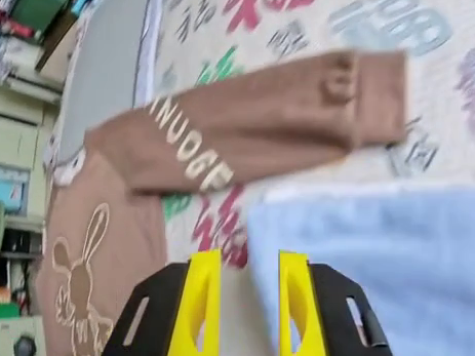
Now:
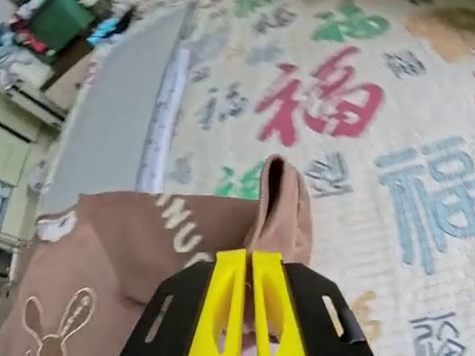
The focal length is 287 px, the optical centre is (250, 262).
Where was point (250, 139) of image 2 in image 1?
[221, 34]
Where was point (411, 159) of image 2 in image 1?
[360, 8]
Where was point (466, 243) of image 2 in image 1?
[419, 60]
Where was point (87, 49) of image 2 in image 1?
[72, 20]
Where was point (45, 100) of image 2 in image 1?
[42, 79]
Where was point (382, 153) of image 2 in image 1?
[333, 10]
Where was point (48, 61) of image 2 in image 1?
[37, 42]
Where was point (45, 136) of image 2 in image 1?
[50, 115]
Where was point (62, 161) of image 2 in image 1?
[66, 118]
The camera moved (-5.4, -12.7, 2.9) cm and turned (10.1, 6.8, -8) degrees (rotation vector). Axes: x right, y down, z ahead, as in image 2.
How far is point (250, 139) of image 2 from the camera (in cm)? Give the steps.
Match in image 1: (221, 34)
Lens distortion: too large to triangulate
Depth ≈ 44.0 cm
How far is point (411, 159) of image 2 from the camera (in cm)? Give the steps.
Match in image 1: (360, 8)
Lens distortion: too large to triangulate
Depth ≈ 31.3 cm
